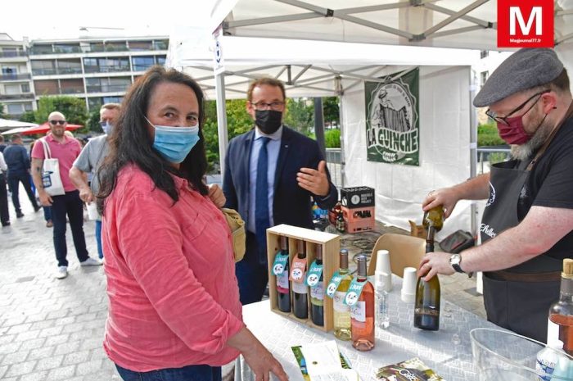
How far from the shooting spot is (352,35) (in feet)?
11.9

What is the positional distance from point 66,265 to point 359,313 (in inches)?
188

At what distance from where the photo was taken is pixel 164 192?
3.51 ft

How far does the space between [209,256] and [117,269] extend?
0.29 meters

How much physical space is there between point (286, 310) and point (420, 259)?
117 centimetres

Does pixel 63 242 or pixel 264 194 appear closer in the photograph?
pixel 264 194

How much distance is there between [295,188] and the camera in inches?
91.8

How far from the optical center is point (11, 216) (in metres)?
9.37

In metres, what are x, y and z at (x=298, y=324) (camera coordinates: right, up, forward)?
(0.05, -0.57, 1.60)

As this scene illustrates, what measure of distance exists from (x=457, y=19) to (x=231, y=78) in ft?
14.2

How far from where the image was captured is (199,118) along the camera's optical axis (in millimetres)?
1467

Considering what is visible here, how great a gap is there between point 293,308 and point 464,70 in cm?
462

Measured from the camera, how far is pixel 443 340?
141 centimetres

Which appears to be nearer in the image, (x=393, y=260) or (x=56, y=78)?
(x=393, y=260)

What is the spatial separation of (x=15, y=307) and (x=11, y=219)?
6.02 metres

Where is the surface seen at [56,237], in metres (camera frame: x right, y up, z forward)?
(-2.87, -0.58, 4.65)

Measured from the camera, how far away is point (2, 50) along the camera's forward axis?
59906 mm

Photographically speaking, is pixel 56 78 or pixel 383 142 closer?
pixel 383 142

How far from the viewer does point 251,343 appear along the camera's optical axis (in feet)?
3.53

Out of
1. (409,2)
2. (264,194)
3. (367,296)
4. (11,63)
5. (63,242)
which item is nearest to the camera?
(367,296)

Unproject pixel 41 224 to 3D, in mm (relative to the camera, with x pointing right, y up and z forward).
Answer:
(-5401, -757, 8203)

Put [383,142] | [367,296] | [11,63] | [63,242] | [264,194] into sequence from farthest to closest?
[11,63], [383,142], [63,242], [264,194], [367,296]

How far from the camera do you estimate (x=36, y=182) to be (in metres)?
4.59
